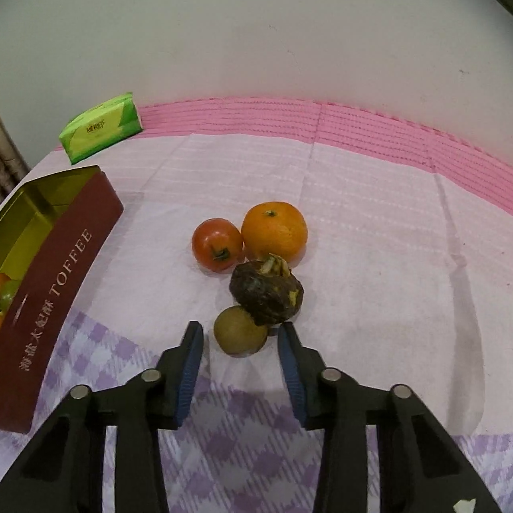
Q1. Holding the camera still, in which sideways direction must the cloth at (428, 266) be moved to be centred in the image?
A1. left

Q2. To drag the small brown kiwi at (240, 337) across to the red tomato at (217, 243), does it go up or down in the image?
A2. up

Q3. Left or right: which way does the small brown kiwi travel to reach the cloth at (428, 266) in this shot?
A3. right

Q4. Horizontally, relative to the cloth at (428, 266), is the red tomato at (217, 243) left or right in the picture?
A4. left

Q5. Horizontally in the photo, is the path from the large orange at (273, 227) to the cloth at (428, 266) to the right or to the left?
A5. right

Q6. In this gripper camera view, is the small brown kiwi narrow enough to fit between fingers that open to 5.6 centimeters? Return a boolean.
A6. true

